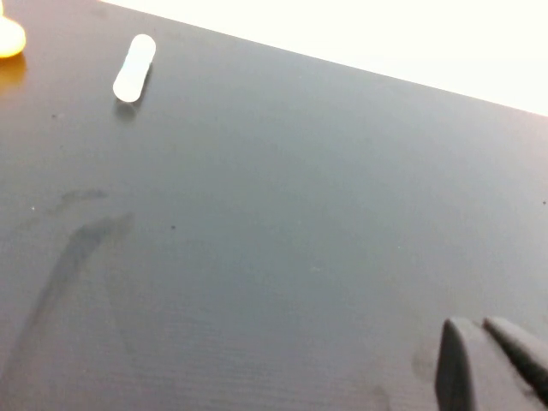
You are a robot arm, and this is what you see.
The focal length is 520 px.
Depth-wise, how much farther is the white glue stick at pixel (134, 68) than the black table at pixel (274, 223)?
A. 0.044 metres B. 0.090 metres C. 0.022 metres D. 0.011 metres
B.
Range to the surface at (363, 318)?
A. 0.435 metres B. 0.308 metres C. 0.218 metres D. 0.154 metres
B.
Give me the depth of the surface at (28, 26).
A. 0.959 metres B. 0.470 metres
B.
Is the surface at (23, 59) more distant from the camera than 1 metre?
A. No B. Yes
A.
